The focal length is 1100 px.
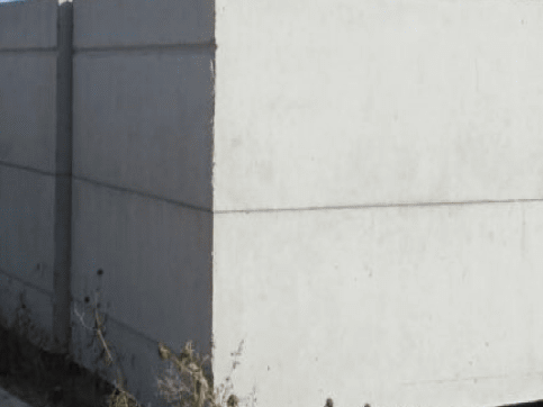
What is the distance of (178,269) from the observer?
618 cm

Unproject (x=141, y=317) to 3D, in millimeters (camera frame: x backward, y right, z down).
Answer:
(-6655, -786, 687)

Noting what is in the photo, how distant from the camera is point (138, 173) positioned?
6692 millimetres

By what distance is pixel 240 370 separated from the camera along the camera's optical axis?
590 cm

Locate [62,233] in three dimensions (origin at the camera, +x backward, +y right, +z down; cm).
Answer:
(-781, -148, 21)

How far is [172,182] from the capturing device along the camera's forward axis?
20.5 ft

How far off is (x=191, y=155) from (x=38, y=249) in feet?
8.39

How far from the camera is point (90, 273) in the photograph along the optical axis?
7444 mm

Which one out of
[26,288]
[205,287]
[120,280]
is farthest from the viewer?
[26,288]

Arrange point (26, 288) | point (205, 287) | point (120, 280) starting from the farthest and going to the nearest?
point (26, 288), point (120, 280), point (205, 287)

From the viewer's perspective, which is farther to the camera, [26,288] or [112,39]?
[26,288]

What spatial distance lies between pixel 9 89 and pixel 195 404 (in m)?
3.96

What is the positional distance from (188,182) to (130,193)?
0.86 meters

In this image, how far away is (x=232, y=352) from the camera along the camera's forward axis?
19.3ft

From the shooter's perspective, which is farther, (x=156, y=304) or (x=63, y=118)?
(x=63, y=118)

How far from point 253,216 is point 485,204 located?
5.10 feet

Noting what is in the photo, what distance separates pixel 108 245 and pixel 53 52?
1.58 metres

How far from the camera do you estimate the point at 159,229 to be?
6.41 metres

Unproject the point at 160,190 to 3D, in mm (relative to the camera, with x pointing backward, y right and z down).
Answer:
(-6405, -647, -75)

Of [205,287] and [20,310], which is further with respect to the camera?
[20,310]

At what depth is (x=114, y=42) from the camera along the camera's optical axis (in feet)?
22.9

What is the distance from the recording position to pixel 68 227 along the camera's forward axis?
7.83 metres

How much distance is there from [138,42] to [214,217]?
145 cm
